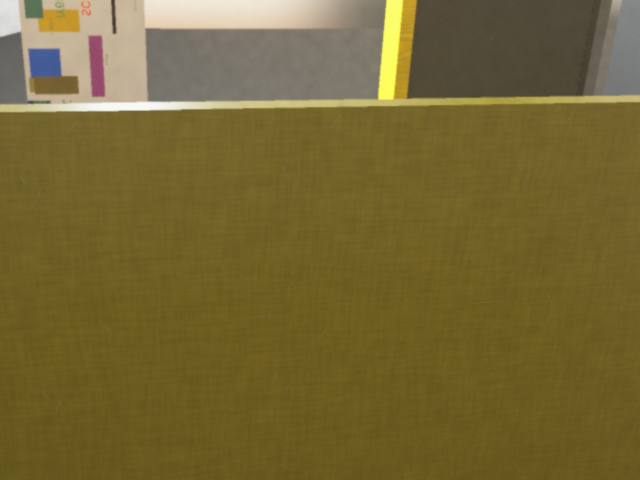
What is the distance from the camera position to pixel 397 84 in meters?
2.986

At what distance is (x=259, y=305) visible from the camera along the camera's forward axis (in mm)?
973

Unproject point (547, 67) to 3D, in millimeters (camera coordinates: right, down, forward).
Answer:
(320, -243, 1300)

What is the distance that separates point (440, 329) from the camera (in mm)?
1037

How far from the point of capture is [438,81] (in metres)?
1.372

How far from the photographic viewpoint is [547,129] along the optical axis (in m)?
0.945

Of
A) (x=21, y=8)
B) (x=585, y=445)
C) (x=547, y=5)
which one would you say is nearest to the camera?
(x=585, y=445)

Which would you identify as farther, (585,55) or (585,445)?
(585,55)

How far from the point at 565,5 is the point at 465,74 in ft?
0.565

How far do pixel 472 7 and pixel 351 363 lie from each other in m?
0.571

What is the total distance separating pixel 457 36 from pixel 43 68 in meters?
1.728

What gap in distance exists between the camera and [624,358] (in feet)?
3.652

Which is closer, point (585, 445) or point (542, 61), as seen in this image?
point (585, 445)

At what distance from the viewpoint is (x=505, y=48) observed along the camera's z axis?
131.3cm

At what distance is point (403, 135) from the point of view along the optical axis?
0.916m

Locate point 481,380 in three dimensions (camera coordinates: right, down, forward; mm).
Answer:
(190, 165, 1083)

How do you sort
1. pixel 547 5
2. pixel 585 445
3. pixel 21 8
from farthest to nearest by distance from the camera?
pixel 21 8, pixel 547 5, pixel 585 445

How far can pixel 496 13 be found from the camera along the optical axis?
51.09 inches

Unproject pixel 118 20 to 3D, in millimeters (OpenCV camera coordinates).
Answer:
(-589, -641, 2697)

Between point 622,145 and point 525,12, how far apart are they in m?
0.378

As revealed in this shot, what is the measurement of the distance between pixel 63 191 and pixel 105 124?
78 millimetres

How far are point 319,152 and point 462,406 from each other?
382mm
